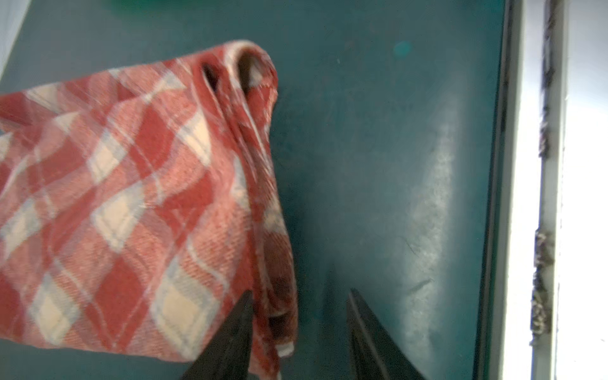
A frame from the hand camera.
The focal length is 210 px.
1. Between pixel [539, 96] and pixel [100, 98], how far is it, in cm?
32.5 centimetres
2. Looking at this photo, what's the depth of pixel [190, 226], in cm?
13.0 centimetres
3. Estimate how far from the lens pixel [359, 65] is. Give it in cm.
15.5 centimetres
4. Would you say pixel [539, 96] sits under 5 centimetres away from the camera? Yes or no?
no
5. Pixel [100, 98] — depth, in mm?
196 millimetres
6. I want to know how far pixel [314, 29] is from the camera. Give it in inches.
6.8 inches
